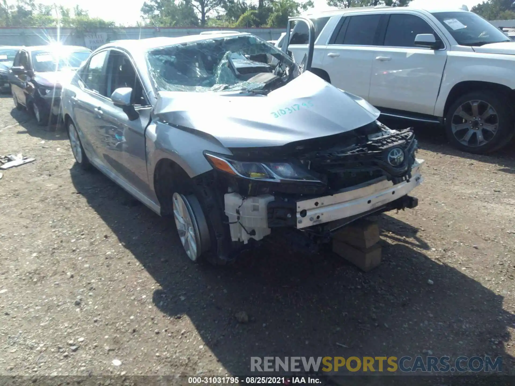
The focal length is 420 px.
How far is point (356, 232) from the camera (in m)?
3.266
